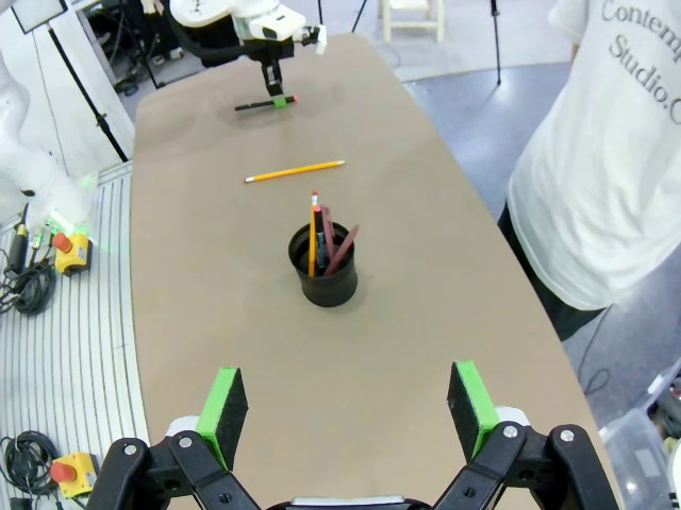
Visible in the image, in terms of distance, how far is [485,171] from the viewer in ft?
6.026

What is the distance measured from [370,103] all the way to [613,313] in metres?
1.441

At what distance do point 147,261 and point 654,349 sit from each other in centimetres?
193.0

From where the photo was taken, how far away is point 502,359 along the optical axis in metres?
0.489

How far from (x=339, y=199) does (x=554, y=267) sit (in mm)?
401

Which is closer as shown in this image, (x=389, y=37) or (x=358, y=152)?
(x=358, y=152)

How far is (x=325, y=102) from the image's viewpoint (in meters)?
0.757

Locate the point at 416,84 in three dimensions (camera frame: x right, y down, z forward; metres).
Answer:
(0.471, -1.115, 2.198)

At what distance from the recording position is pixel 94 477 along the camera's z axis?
526 mm

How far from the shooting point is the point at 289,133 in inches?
28.27

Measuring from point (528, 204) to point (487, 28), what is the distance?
273.5 centimetres

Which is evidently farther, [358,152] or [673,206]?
[358,152]

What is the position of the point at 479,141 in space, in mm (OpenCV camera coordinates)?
(753, -662, 1940)

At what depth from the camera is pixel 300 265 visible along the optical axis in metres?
0.515

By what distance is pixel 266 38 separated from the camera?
1.869ft

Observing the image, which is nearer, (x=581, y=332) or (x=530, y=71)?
(x=581, y=332)

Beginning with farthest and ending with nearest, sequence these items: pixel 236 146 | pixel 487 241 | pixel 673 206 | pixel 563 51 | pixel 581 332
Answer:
pixel 563 51, pixel 581 332, pixel 236 146, pixel 487 241, pixel 673 206

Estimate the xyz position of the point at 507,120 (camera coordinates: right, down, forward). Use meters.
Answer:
(0.970, -0.836, 2.009)

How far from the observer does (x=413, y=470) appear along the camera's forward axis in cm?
43.2

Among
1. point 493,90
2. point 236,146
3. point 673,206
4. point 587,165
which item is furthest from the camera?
point 493,90

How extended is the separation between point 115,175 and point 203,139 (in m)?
0.371

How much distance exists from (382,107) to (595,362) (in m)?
1.346

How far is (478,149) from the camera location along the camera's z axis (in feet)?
6.270
